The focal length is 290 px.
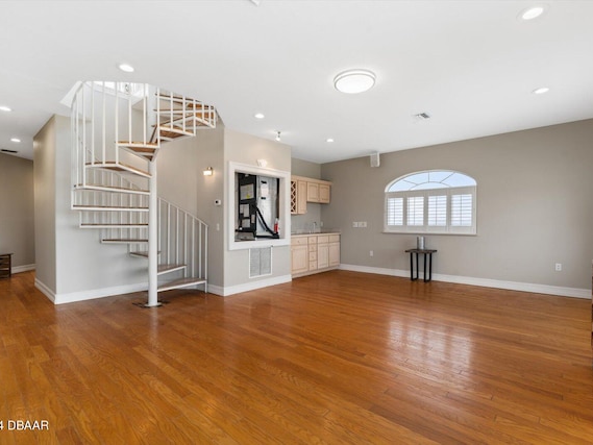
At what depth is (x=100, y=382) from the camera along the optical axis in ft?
7.12

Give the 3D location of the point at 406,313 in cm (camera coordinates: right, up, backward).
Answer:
(146, -120, -383)

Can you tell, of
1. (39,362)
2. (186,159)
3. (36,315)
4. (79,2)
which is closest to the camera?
(79,2)

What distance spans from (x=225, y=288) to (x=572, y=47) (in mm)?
4981

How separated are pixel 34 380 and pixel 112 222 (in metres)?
3.11

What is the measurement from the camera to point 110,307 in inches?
161

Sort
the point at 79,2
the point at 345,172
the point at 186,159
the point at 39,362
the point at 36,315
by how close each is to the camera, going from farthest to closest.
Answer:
1. the point at 345,172
2. the point at 186,159
3. the point at 36,315
4. the point at 39,362
5. the point at 79,2

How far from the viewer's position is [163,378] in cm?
223

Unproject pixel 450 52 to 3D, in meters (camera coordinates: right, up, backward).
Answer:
(1.41, 1.55, -2.64)

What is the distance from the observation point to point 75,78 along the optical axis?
10.4 feet

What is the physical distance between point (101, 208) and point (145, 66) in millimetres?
2136

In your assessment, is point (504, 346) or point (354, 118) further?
point (354, 118)

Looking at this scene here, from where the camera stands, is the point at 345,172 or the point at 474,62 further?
the point at 345,172

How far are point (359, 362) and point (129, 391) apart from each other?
1765mm

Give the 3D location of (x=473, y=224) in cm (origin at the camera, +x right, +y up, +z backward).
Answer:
(340, -4, -554)

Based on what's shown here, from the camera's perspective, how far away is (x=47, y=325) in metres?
3.38

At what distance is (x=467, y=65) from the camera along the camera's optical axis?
285 centimetres

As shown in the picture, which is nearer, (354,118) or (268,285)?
(354,118)

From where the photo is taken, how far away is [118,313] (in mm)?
3860

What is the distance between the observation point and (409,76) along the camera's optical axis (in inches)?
122

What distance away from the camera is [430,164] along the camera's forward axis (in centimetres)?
601

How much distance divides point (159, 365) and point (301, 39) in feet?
9.79

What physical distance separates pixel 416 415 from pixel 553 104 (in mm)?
4385
